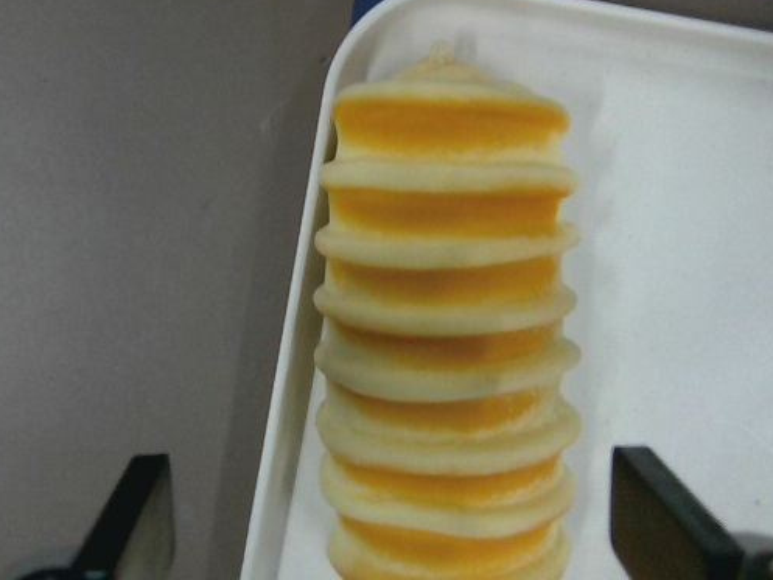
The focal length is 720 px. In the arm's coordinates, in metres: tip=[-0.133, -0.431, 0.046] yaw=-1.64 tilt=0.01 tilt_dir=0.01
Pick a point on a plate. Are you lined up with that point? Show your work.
Plate: pixel (697, 140)
Where the gripper would land: (382, 440)
Gap right in the image: about 0.090 m
Gap up in the image: about 0.069 m
Image right, in the arm's axes = (cos(yaw), sin(yaw)) = (cos(-1.64), sin(-1.64)) = (-0.069, -0.998)
Image up, in the arm's axes = (-sin(yaw), cos(yaw)) = (0.998, -0.069)
Move = gap right * image right + gap up * image up = 0.090 * (-0.069, -0.998) + 0.069 * (0.998, -0.069) = (0.063, -0.095) m
New position = tip + move = (-0.133, -0.431) + (0.063, -0.095) = (-0.070, -0.526) m
Length of the move = sqrt(0.063^2 + (-0.095)^2) = 0.114 m
Lined up (within 0.02 m)? 0.114 >= 0.02, so no
